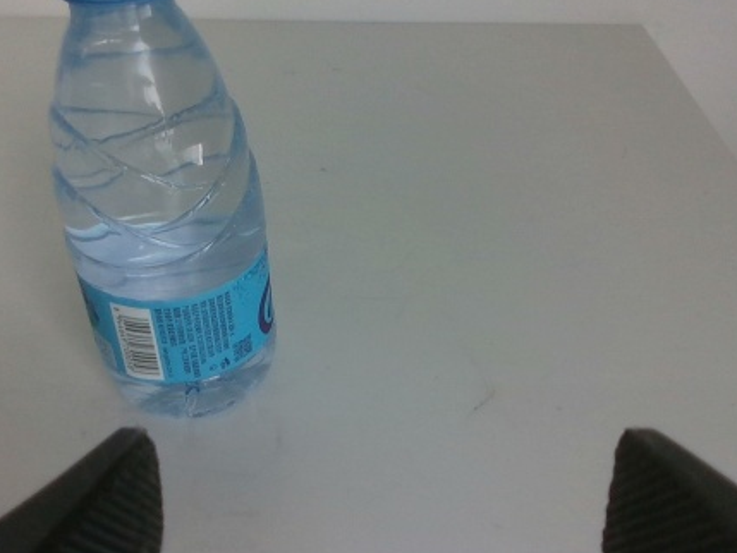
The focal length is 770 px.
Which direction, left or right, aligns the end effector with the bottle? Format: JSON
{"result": "left"}
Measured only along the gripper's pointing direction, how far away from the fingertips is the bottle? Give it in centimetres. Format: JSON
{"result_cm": 11.8}
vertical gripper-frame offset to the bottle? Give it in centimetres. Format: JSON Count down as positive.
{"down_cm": -2.6}
